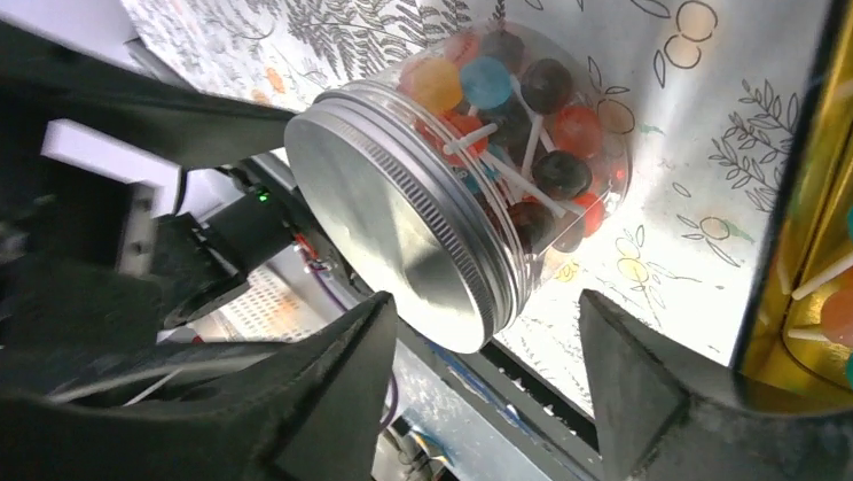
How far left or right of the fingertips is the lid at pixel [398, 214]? 0.8 inches to the left
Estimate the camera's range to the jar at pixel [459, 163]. 4.6 inches
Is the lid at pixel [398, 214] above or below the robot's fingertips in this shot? above
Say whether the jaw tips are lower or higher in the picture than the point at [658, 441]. higher
